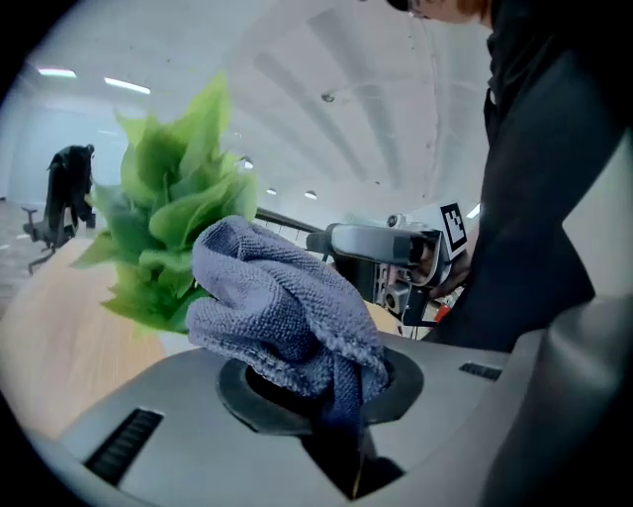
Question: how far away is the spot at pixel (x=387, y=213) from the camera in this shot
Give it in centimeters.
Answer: 508.0 centimeters

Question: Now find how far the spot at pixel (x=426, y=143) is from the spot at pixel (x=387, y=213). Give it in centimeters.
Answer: 308.6 centimeters

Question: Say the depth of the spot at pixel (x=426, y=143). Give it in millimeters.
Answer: 2111 millimeters

